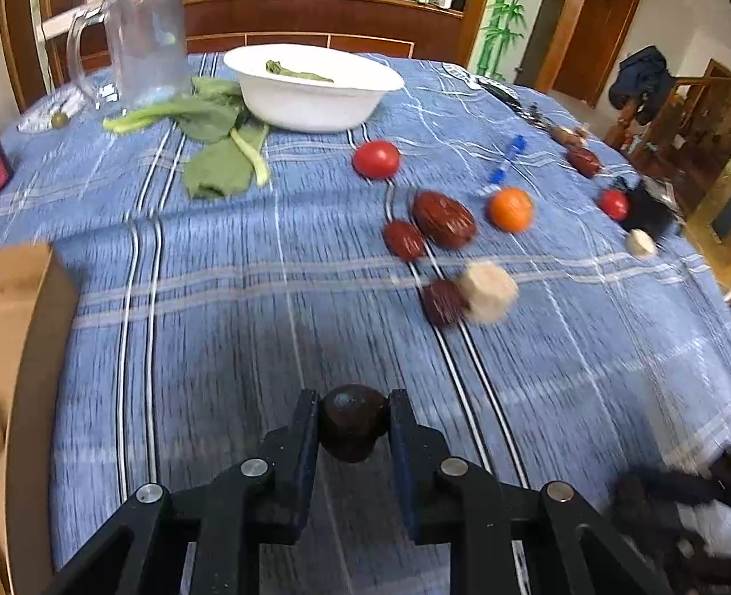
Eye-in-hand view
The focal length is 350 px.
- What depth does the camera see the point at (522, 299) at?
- About 7.6 in.
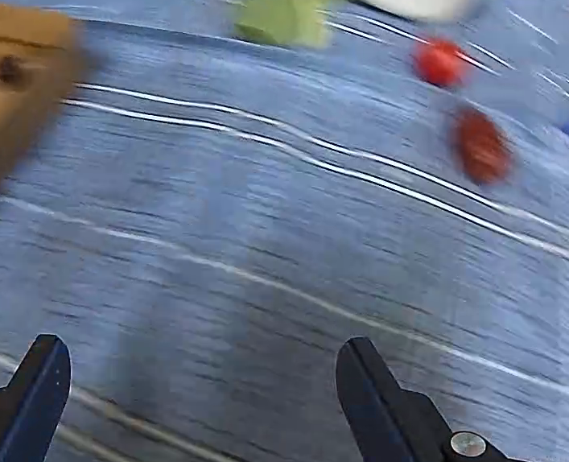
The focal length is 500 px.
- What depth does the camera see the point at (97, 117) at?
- About 9.4 in.
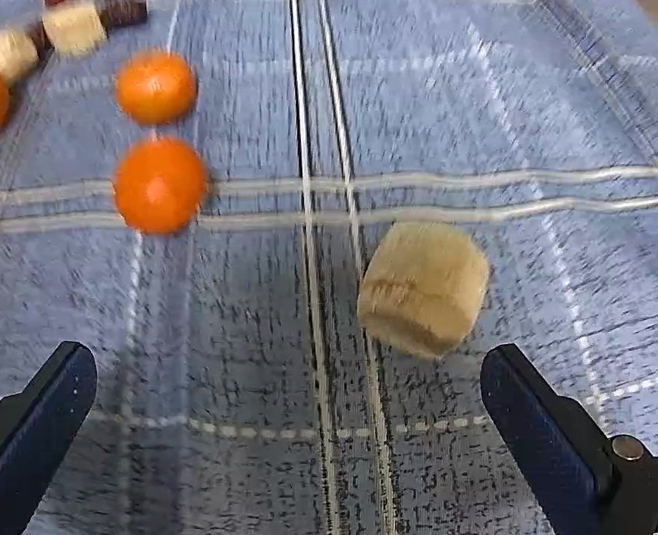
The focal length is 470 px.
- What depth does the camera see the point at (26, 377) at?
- About 5.1 in.
